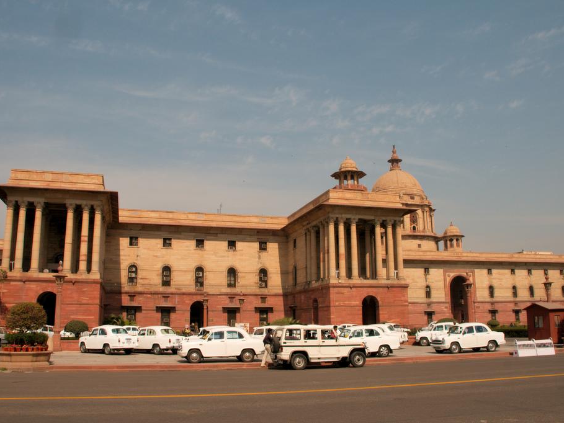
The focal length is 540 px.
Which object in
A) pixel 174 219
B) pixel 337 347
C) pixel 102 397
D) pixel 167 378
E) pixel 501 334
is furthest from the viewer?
pixel 174 219

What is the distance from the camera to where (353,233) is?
4966 centimetres

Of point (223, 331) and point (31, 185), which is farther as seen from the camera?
point (31, 185)

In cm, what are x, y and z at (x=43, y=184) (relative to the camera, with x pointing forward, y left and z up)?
(4537, 2018, 228)

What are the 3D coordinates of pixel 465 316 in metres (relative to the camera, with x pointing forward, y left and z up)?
(73.31, -24.79, -14.26)

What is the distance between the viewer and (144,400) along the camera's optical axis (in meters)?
13.7

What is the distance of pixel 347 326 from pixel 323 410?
2633 centimetres

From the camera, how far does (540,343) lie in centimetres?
2992

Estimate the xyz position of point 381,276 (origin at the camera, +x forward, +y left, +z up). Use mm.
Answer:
(51000, -9427, -6126)

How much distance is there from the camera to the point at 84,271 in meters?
44.7

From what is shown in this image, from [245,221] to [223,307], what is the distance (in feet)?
31.3

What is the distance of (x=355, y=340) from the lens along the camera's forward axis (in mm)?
24393

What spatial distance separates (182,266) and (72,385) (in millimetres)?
39513

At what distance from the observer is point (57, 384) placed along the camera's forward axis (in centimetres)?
1712

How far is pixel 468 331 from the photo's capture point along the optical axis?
31.5 metres

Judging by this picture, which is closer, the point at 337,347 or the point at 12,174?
the point at 337,347

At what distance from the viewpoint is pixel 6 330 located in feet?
130

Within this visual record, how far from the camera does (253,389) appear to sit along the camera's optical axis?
16.0 meters

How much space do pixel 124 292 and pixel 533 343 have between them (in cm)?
3814

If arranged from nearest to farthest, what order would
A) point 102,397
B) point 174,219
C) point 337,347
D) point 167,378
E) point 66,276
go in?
1. point 102,397
2. point 167,378
3. point 337,347
4. point 66,276
5. point 174,219

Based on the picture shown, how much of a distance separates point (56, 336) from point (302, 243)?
28.4 meters

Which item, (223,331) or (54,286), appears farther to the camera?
(54,286)

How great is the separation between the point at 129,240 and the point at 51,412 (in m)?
44.7
